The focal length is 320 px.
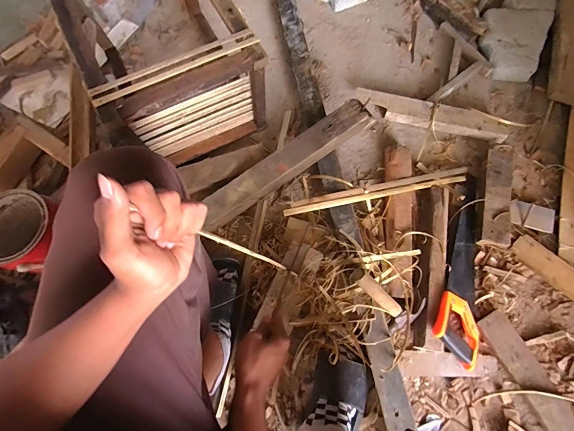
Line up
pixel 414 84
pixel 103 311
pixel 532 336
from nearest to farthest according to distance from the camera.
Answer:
pixel 103 311
pixel 532 336
pixel 414 84

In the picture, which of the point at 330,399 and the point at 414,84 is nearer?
the point at 330,399

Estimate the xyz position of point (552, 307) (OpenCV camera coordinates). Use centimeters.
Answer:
(61.4, 21.2, 70.2)

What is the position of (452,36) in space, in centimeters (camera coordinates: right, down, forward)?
(48.1, -51.8, 88.4)

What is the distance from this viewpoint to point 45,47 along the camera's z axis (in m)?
0.94

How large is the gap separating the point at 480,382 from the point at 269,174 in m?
0.65

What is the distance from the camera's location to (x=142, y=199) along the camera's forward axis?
256mm

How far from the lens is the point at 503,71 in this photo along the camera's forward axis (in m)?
0.82

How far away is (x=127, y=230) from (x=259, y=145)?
587mm

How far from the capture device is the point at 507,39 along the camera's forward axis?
2.682ft

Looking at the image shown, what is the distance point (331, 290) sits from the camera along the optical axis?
2.240 ft

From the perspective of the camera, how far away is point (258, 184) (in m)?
0.74

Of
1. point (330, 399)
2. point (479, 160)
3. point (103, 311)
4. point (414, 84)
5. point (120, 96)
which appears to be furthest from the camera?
point (414, 84)

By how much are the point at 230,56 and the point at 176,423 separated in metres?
0.56

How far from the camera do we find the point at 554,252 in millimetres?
711

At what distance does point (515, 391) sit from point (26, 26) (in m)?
1.51

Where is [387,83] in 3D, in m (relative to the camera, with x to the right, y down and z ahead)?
(0.289, -0.377, 0.887)

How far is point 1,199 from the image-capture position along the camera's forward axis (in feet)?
2.24

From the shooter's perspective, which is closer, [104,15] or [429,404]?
[429,404]

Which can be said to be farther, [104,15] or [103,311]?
[104,15]

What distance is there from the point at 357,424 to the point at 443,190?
55.0cm

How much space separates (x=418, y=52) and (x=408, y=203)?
1.576ft

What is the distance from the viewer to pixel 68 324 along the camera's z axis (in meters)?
0.30
